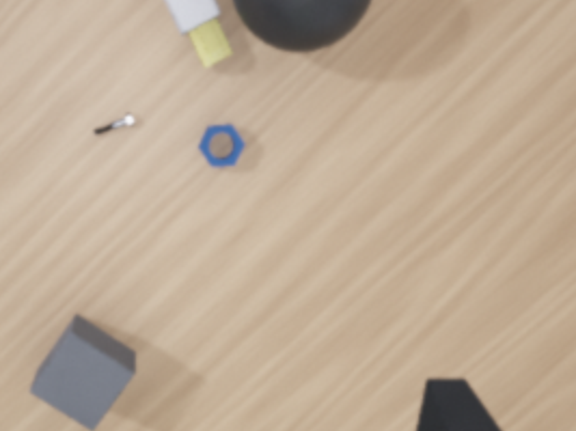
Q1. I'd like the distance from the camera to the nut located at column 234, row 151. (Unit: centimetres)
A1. 33.9 centimetres

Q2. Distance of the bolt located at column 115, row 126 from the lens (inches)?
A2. 13.1 inches

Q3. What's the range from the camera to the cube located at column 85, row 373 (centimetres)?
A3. 31.7 centimetres

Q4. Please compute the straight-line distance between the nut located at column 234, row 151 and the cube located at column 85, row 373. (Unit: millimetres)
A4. 106 millimetres

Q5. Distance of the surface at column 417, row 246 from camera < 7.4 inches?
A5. no

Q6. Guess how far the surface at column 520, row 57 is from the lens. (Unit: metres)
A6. 0.363 metres

